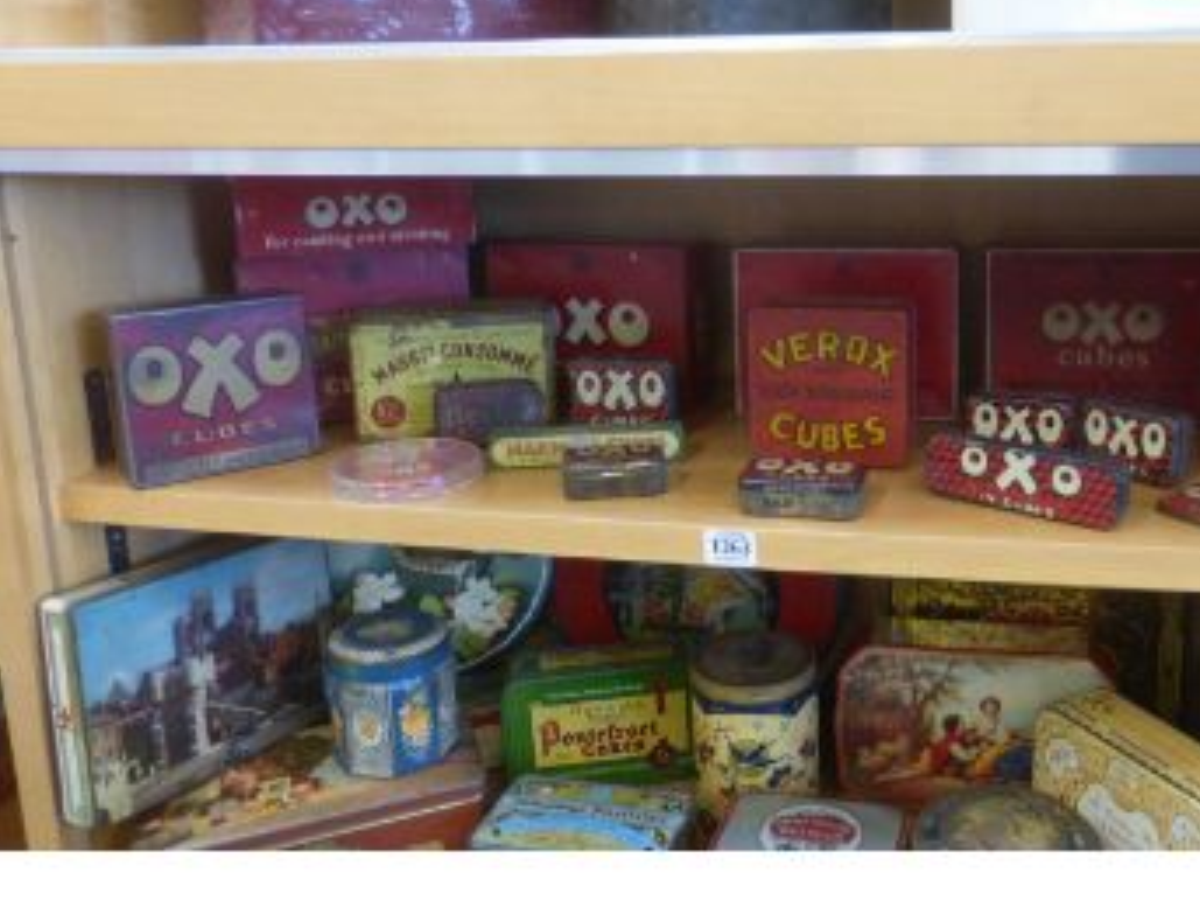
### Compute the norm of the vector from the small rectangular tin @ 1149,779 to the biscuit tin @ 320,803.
approx 50.1 cm

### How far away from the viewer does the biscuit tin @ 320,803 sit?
Close to 96.4 cm.

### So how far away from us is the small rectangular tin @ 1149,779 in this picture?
Close to 85.4 cm.

